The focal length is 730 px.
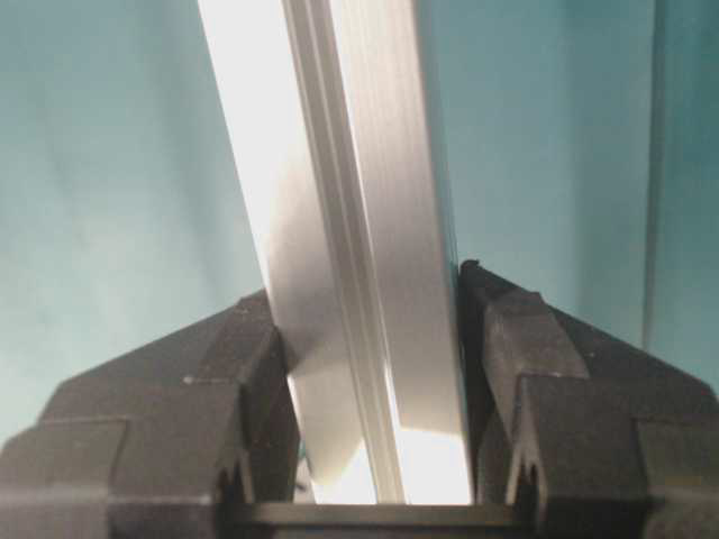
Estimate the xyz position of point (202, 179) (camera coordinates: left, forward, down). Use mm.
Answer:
(91, 435, -61)

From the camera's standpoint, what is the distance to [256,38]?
10.6 centimetres

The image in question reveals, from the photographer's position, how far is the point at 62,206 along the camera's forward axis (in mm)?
450

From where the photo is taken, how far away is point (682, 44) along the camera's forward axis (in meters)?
0.360

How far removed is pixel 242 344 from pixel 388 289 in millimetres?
25

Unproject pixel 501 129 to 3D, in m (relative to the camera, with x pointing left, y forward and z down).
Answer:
(-0.077, 0.391, -0.081)

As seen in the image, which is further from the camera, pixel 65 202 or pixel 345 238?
pixel 65 202

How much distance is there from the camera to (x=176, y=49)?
398 mm

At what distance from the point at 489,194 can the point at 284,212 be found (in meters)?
0.308

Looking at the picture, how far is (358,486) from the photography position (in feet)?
0.434

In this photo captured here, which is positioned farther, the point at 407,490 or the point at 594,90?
the point at 594,90

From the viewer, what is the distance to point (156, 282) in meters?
0.469

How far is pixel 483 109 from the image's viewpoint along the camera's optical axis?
387mm

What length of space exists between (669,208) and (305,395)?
12.92 inches

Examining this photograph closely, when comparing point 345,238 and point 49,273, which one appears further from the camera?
point 49,273

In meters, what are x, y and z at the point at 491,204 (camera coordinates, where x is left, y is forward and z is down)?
(-0.076, 0.410, -0.043)

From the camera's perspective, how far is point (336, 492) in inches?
5.28

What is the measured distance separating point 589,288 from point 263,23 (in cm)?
35.5

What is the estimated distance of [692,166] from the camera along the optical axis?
1.262 feet

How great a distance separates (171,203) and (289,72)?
0.351 metres

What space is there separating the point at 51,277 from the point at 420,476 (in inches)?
15.99
